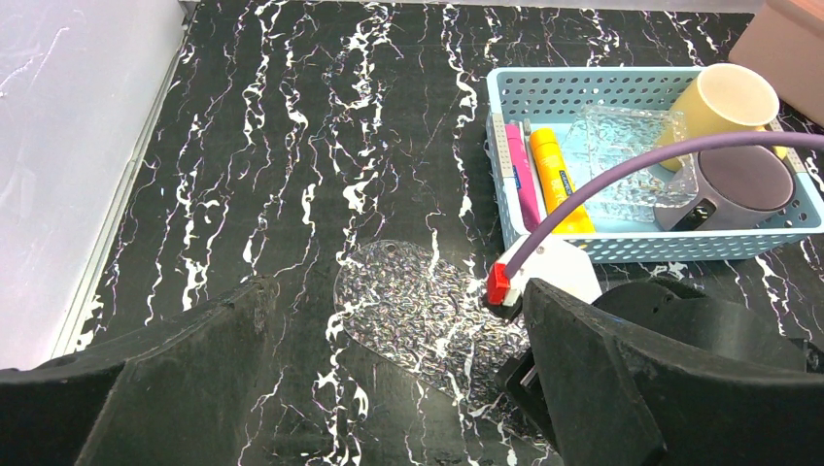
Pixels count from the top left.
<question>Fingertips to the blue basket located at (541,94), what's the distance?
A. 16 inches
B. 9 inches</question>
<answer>A</answer>
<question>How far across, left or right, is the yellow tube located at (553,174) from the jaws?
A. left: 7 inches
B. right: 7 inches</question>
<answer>B</answer>
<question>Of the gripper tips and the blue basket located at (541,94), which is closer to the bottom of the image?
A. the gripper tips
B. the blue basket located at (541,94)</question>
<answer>A</answer>
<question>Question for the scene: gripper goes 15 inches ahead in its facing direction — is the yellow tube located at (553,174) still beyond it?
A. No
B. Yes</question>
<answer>A</answer>
